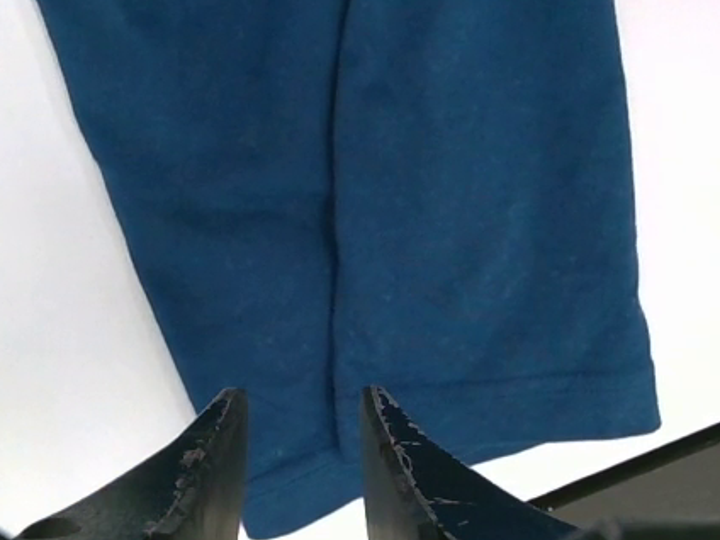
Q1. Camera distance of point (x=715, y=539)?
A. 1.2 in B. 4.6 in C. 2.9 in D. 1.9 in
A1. A

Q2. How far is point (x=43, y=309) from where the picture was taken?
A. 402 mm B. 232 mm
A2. B

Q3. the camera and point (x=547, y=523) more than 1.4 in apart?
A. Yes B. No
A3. A

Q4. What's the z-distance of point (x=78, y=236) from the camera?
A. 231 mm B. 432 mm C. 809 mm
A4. A

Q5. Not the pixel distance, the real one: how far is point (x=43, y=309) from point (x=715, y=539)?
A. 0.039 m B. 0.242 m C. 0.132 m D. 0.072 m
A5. B

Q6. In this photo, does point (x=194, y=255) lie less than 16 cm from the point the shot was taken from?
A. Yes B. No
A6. B

